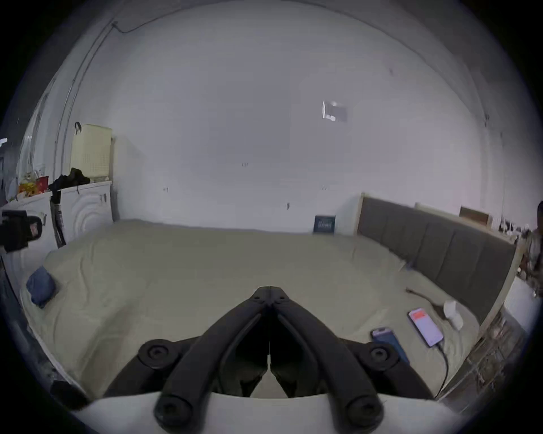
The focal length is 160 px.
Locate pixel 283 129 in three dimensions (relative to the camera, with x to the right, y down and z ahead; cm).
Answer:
(9.0, -64.5, 106.4)

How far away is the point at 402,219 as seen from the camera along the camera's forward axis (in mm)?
703

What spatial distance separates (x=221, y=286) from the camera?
49.5cm

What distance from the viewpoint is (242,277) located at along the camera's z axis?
0.563 m

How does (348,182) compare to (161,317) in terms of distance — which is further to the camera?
(348,182)

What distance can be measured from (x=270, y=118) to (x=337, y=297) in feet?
3.841

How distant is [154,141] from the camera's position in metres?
1.002

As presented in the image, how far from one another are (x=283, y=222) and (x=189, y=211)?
0.740 metres

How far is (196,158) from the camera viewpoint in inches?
42.03

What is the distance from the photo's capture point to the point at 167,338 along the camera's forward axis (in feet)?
0.835

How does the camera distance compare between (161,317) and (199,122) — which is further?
(199,122)

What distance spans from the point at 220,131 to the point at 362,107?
1.215m

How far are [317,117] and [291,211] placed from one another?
2.528ft

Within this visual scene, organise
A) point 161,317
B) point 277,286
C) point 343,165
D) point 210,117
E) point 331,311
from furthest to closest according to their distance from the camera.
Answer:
1. point 343,165
2. point 210,117
3. point 277,286
4. point 331,311
5. point 161,317

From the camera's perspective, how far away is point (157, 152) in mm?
1026

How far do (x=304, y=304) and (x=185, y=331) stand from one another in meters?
0.347

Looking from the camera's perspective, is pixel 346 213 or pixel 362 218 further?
pixel 346 213

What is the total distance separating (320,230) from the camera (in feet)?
4.090

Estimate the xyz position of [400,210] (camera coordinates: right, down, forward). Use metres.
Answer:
(0.733, -0.039, 0.725)

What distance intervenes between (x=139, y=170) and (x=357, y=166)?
1.849m

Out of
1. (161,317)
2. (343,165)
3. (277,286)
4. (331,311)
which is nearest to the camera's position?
(161,317)

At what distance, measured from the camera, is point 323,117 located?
3.458 ft

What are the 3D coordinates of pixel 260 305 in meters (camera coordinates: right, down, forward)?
(-0.006, 0.049, 0.081)
